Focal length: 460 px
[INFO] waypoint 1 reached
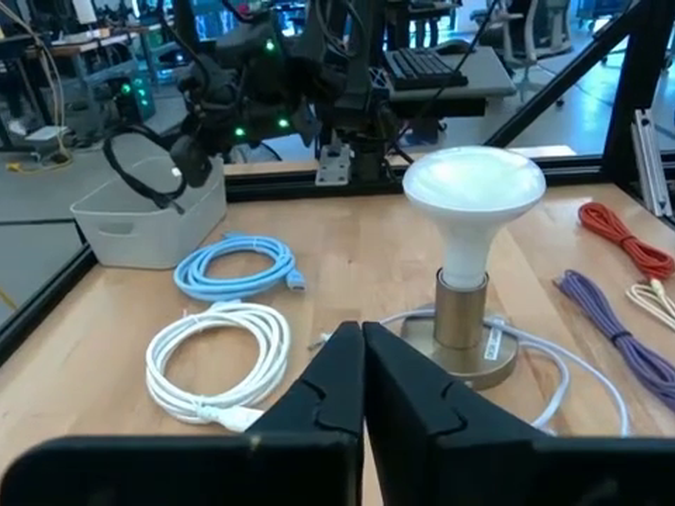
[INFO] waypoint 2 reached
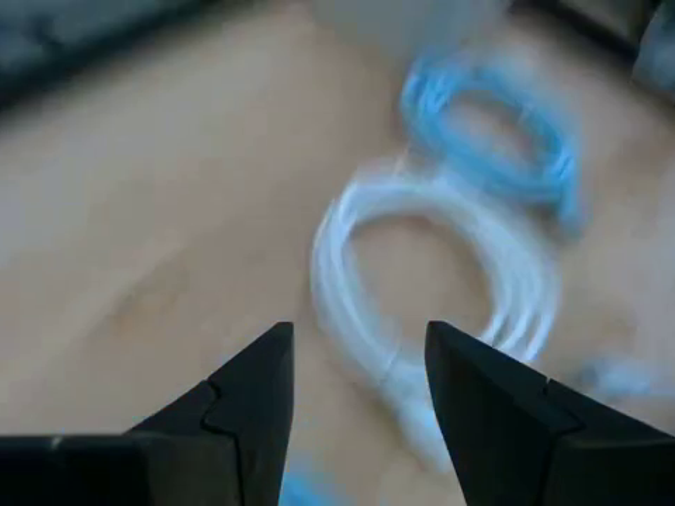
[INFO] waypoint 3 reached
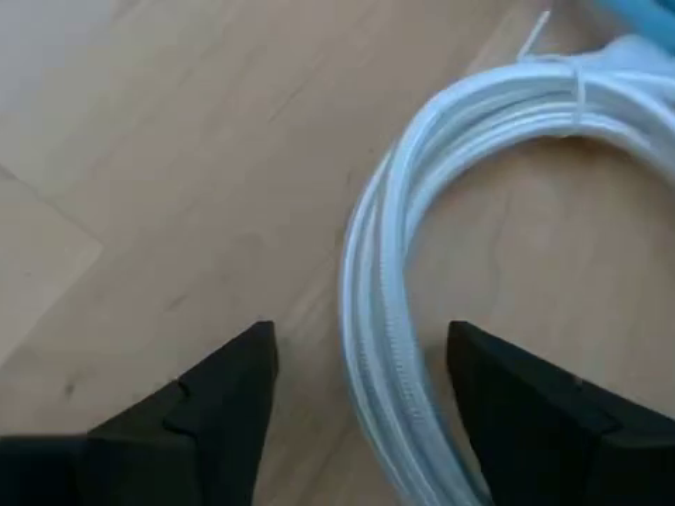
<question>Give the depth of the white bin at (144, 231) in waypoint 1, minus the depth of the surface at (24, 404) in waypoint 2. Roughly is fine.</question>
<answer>0.37 m.</answer>
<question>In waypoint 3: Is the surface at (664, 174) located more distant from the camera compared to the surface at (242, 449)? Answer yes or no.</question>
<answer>Yes.</answer>
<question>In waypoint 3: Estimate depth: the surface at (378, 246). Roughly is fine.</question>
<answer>0.10 m.</answer>
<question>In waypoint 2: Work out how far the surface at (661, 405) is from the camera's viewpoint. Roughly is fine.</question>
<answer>0.25 m.</answer>
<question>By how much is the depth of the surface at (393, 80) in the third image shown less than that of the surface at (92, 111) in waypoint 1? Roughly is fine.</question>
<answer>3.83 m.</answer>
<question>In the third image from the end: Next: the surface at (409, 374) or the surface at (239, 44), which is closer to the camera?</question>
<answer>The surface at (409, 374).</answer>
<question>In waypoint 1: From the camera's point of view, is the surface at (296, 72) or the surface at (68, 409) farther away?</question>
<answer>The surface at (296, 72).</answer>
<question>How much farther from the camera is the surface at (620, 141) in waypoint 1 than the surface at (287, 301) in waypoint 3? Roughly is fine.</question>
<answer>0.55 m.</answer>
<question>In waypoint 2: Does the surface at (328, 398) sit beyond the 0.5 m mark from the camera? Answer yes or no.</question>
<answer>No.</answer>
